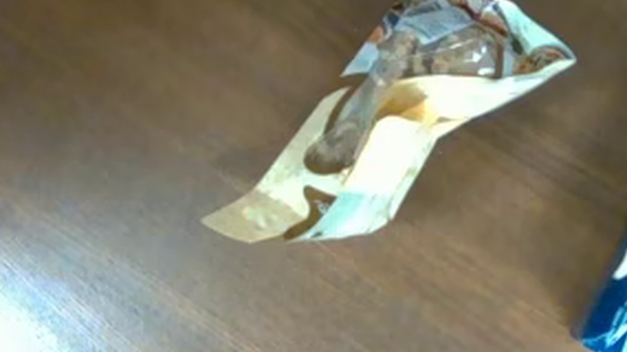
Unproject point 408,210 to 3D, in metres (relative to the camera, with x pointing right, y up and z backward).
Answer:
(0.057, -0.020, -0.430)

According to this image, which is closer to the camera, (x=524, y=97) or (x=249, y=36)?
(x=524, y=97)

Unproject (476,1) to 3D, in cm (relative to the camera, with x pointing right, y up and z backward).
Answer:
(9.5, 10.2, -40.3)

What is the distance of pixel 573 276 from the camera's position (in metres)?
0.404

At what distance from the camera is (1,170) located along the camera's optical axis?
492mm

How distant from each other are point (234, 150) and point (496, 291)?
0.182 m

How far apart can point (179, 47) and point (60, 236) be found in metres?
0.141

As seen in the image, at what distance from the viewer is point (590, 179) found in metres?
0.408

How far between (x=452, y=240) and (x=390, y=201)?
0.053 metres

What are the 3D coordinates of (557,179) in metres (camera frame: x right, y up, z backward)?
(0.144, -0.002, -0.412)

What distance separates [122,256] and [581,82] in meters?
0.303

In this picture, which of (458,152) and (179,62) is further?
(179,62)

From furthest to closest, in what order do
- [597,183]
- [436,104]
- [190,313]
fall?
[190,313]
[597,183]
[436,104]

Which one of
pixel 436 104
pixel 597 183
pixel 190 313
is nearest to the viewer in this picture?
pixel 436 104

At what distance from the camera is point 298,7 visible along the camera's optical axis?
18.15 inches

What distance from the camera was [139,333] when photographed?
45.7cm

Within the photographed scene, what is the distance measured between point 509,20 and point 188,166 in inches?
8.61

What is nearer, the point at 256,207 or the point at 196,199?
the point at 256,207

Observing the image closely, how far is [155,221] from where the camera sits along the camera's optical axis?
0.464 meters

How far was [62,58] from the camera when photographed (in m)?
0.493

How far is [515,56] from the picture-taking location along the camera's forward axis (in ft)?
1.189

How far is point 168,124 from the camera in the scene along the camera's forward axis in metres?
0.470

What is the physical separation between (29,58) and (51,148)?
66 millimetres
